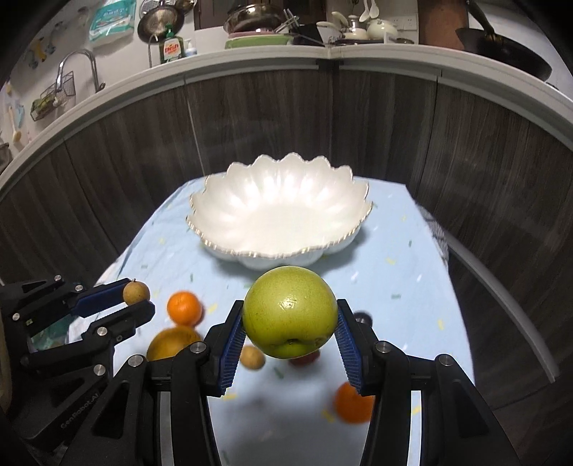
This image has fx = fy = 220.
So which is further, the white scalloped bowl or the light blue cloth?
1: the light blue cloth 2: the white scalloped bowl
2
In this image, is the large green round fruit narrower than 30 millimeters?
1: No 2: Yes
1
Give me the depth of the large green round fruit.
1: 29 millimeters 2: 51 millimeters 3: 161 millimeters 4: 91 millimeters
4
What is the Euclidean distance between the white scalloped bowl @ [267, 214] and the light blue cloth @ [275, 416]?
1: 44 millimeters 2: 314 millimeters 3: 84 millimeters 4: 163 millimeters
2
